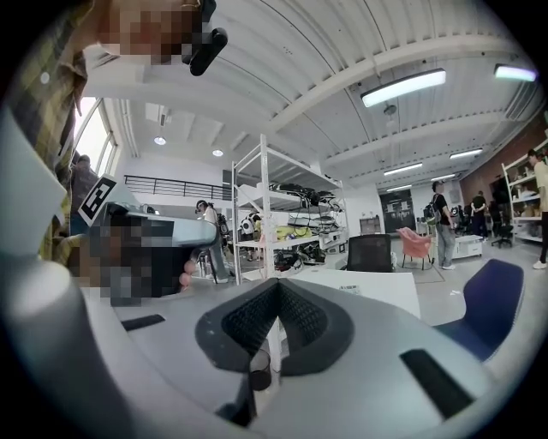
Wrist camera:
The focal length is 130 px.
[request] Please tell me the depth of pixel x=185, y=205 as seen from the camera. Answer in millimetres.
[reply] 5520 mm
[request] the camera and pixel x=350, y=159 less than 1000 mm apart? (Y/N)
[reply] N
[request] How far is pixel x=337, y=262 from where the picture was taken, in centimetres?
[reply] 185 cm
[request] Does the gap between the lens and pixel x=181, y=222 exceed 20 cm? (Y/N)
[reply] N
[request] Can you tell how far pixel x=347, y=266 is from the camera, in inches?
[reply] 52 in
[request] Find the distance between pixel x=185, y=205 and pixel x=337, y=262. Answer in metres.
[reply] 6.71 m
